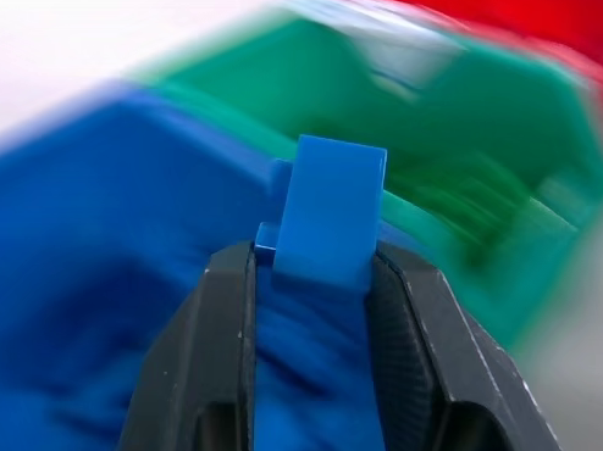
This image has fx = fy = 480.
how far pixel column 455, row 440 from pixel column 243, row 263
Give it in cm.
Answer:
about 4.2 centimetres
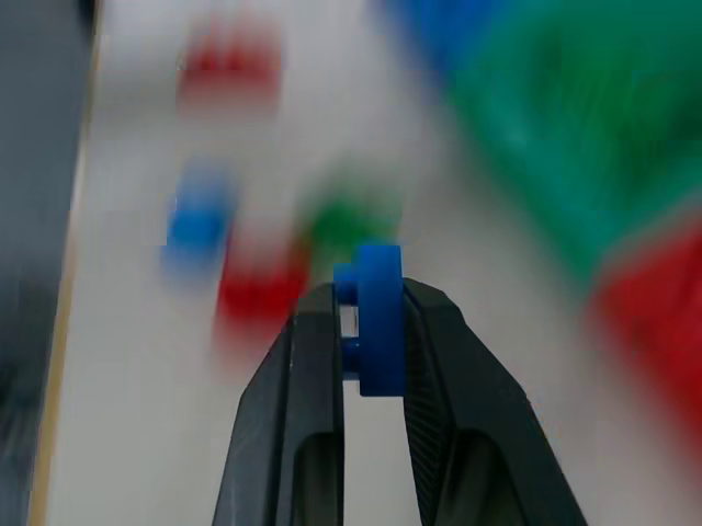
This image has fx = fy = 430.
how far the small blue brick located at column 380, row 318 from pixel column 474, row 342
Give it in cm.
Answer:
about 2.2 centimetres
